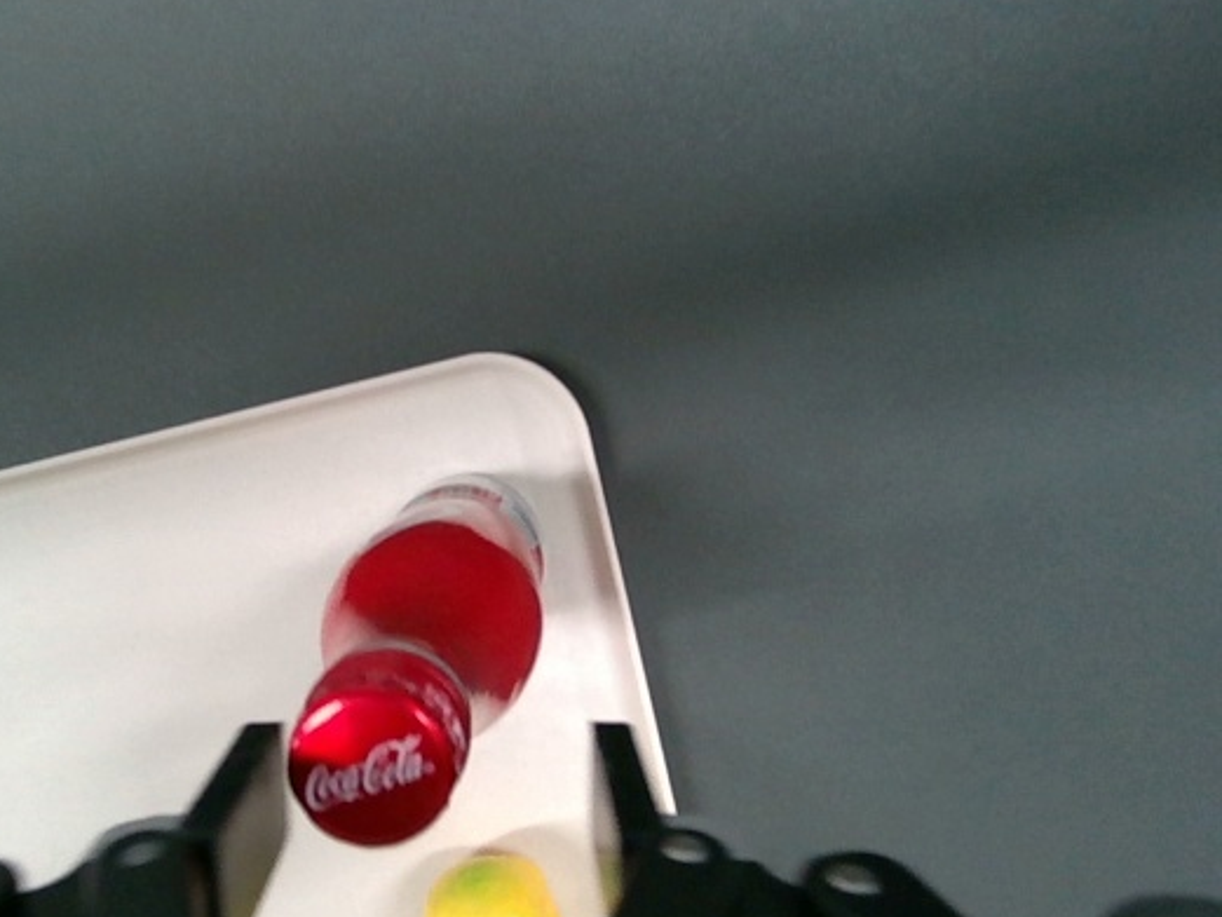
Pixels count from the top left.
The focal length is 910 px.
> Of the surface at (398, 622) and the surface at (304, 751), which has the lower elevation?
The surface at (398, 622) is lower.
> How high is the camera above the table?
It's 31.5 centimetres up.
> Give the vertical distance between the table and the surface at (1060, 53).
Its height is 0.0 centimetres.
